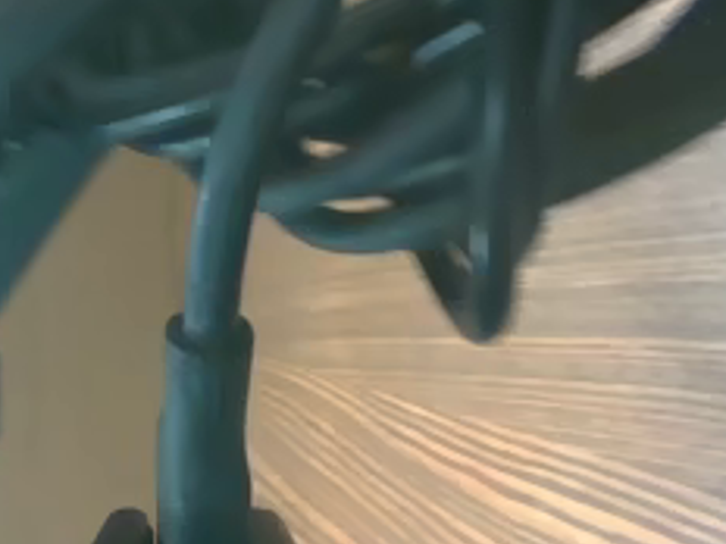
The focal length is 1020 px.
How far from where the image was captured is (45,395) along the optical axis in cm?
78.4

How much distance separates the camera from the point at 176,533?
7.9cm

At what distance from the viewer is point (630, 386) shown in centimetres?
29.3

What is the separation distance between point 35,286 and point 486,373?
0.506 meters

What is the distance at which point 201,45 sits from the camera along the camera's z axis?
0.122 m

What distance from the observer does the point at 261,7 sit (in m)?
0.124

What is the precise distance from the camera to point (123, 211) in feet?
2.594

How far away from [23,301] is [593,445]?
22.30 inches

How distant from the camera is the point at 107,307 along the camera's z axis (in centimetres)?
79.4

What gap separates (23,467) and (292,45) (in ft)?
2.518

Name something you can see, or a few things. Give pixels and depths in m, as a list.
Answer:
- stiffer moulded sleeve (208,420): 0.080 m

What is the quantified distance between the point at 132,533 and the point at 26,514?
76.6 cm

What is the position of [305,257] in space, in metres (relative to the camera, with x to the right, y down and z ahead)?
(-0.033, -0.008, 0.541)

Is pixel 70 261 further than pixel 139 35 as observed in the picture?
Yes

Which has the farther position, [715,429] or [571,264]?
[571,264]

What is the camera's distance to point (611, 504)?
0.996ft

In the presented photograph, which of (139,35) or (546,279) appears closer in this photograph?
(139,35)

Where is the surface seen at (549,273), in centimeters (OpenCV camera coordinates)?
(5.5, 0.0, 32.6)
